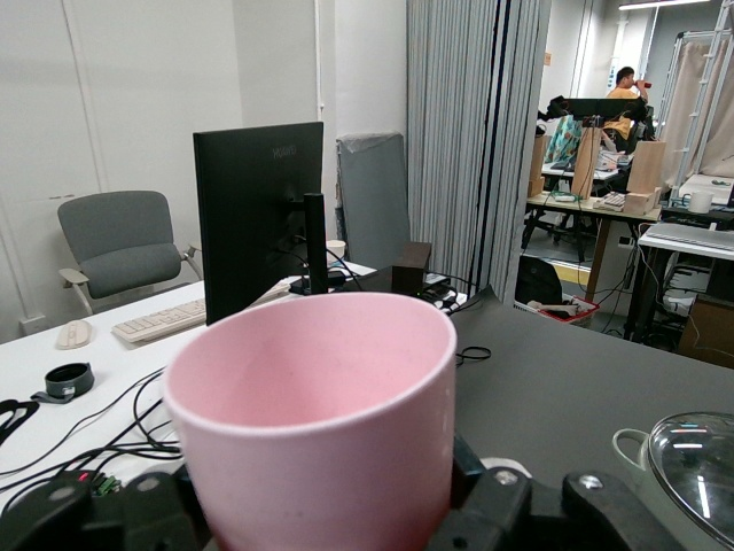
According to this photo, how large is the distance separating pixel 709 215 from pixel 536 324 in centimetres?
151.6

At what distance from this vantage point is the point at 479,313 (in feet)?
3.76

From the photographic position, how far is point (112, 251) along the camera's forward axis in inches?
77.29

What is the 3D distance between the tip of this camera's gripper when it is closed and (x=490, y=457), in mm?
584

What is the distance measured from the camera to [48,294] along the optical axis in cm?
198.3

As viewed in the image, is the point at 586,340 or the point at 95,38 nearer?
the point at 586,340

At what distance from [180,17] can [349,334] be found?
8.400ft

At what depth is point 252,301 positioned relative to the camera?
86.7cm

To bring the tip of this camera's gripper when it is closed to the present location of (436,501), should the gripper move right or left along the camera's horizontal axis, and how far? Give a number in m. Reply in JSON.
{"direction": "right", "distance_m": 0.025}

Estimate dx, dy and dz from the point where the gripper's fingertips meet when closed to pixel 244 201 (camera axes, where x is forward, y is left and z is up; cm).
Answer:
(61.8, 21.1, 20.1)

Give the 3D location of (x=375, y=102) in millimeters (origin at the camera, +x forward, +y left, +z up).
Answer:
(2313, -25, 926)

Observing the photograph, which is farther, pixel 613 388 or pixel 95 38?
pixel 95 38

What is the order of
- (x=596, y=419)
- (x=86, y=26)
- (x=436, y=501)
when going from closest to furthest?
(x=436, y=501) < (x=596, y=419) < (x=86, y=26)

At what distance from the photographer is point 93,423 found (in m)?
0.74

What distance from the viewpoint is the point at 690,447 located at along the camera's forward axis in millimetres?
494

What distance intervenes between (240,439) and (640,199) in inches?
100.61

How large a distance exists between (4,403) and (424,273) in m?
0.92

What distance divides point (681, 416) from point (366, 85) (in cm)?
208.0

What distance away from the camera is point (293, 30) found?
2.14 metres

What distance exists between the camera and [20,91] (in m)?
1.75

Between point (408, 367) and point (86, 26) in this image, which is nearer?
point (408, 367)

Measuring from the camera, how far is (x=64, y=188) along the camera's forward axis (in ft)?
6.35

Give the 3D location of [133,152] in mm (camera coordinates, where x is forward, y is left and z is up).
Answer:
(2115, 1137, 614)

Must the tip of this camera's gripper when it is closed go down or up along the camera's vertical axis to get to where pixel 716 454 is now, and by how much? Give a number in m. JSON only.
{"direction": "down", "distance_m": 0.126}

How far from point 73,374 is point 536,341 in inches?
37.80

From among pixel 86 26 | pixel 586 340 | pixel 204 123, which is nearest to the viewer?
pixel 586 340

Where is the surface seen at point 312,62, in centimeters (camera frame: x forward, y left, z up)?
(211.4, 27.8, 104.0)
